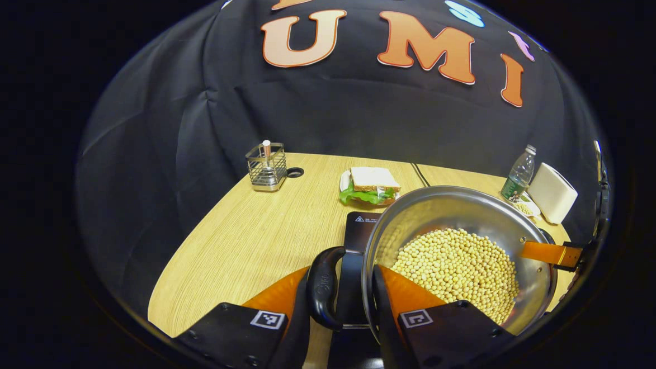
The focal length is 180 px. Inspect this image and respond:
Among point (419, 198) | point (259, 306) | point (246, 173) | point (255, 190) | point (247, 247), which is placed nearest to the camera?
point (259, 306)

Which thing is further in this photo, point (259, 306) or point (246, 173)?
point (246, 173)

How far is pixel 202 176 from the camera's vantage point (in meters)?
0.552

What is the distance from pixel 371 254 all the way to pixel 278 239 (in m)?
0.222

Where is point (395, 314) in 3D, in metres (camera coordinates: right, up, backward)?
(0.031, -0.072, -0.060)

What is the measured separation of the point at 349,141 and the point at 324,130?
100 mm

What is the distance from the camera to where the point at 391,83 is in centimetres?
46.0

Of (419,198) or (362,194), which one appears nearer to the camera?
(419,198)

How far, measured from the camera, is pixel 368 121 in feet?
1.837

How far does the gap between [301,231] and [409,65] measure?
2.028ft

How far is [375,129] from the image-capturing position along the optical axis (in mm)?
574

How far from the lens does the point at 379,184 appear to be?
15.09 inches

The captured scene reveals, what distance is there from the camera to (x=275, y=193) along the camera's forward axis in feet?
1.379

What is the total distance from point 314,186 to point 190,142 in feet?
1.578

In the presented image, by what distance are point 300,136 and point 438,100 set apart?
1.698 ft

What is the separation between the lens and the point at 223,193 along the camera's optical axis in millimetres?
658

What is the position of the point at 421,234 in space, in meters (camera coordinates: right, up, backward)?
(0.122, -0.074, -0.202)

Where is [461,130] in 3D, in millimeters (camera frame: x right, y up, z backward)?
(477, 227, -487)

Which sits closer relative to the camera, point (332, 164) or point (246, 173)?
point (332, 164)

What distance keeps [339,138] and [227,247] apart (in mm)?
521

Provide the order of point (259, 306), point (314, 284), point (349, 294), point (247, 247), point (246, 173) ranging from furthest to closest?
point (246, 173) → point (247, 247) → point (349, 294) → point (314, 284) → point (259, 306)

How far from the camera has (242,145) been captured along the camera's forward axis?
0.670m

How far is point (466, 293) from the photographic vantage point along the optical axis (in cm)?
11.2
